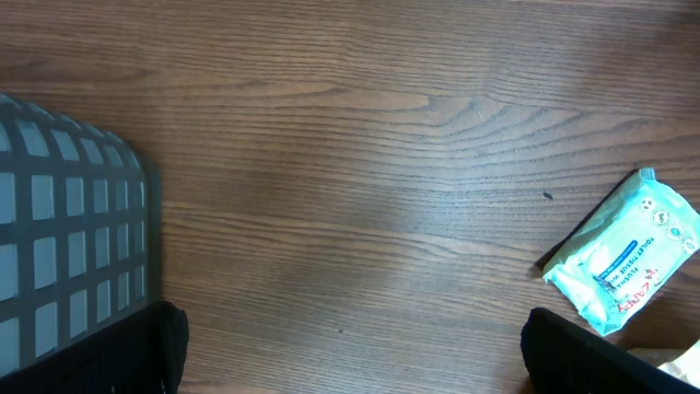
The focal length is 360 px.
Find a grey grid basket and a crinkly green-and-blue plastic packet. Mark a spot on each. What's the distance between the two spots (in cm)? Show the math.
Grey grid basket: pixel (73, 178), depth ≈ 21.2 cm
Crinkly green-and-blue plastic packet: pixel (618, 258), depth ≈ 27.8 cm
Offset in the image plane ≈ 38.3 cm
Depth offset = 27.8 − 21.2 = 6.6 cm
Total distance = √(offset in the image plane² + depth offset²) = √(38.3² + 6.6²) = 38.9 cm
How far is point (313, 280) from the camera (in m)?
0.33
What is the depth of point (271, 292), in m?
0.33
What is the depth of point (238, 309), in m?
0.33
